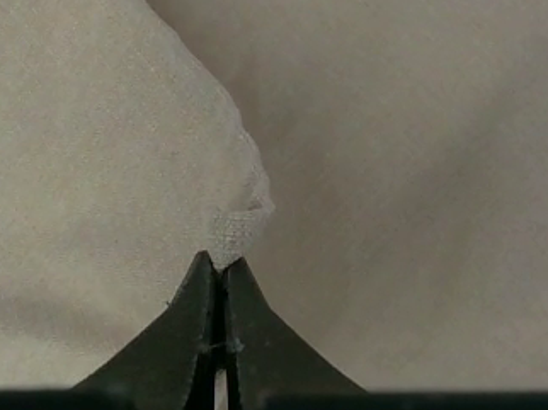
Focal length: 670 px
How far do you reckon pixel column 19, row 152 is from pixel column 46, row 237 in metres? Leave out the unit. 0.035
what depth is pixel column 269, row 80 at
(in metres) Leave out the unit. 0.259
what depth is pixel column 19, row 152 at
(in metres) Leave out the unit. 0.255
